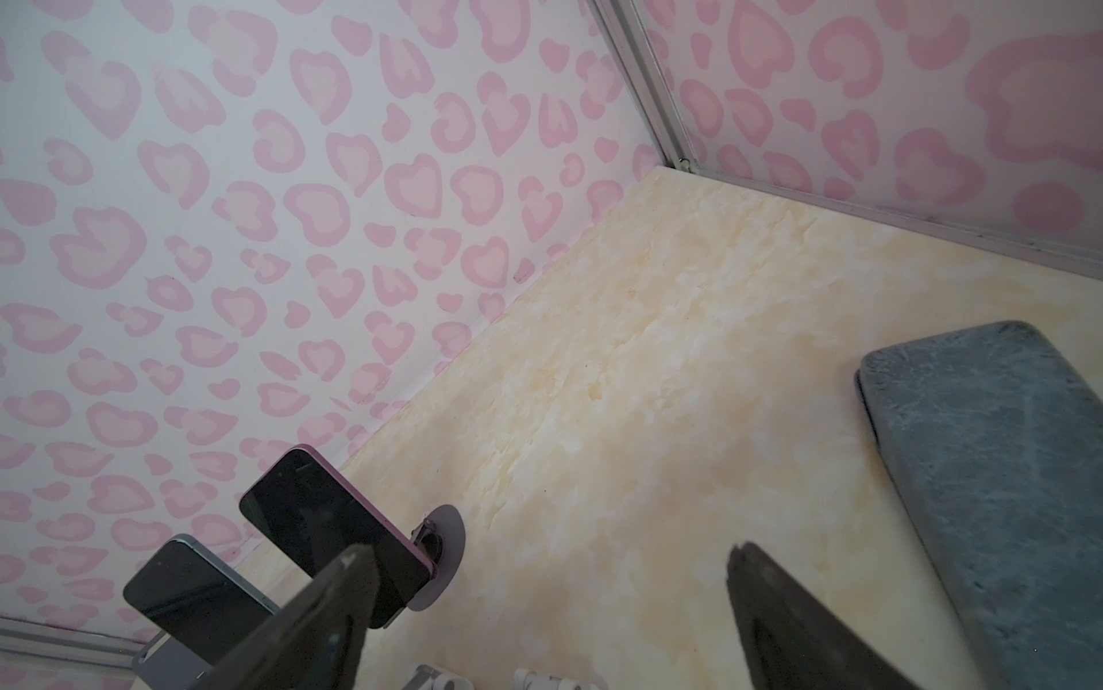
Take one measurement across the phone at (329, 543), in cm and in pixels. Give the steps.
Real span ≈ 7.4 cm
Edge pixels: (305, 571), (369, 501)
Apparent span = sqrt((369 - 305)^2 + (571 - 501)^2) = 95 px
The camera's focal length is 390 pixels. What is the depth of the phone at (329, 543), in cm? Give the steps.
Distance from the camera = focal length * real span / apparent span = 390 * 7.4 / 95 = 30.4 cm
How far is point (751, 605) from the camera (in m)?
0.08
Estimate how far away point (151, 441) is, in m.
0.54
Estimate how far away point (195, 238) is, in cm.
45.1
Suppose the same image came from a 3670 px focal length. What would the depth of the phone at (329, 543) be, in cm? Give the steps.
Distance from the camera = focal length * real span / apparent span = 3670 * 7.4 / 95 = 285.9 cm
